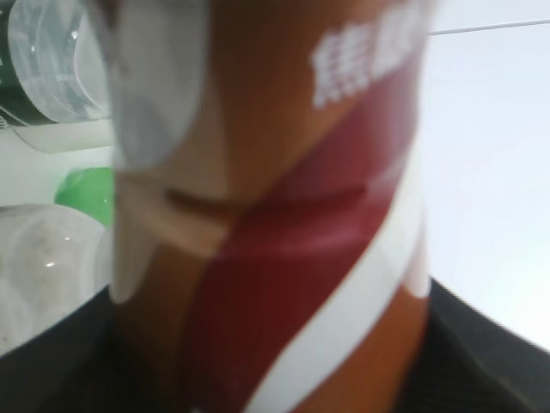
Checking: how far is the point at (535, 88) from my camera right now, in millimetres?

Roughly 414 millimetres.

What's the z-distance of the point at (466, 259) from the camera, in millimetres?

Roughly 432 millimetres.

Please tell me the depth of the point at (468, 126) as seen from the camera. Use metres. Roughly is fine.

Roughly 0.43 metres.

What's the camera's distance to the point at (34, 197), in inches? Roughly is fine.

Roughly 10 inches.

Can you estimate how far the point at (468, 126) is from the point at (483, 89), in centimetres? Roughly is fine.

Roughly 4 centimetres.

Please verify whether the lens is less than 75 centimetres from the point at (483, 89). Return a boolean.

True

